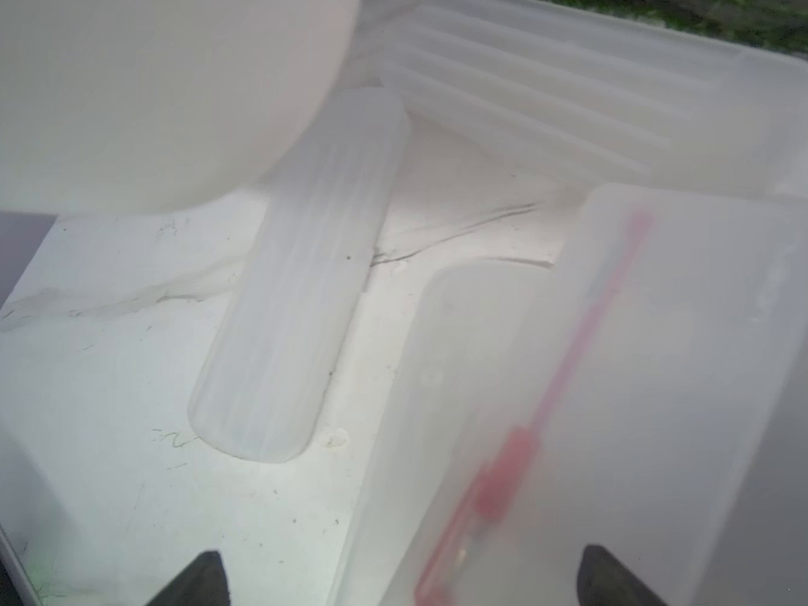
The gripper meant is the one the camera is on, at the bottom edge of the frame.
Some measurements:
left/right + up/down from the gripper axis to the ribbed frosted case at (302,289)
left by 0.058 m, up by 0.007 m
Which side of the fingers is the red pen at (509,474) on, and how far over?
right by 0.036 m
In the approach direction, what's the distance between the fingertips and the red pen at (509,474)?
0.037 m
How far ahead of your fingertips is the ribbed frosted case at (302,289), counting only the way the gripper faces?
0.166 m
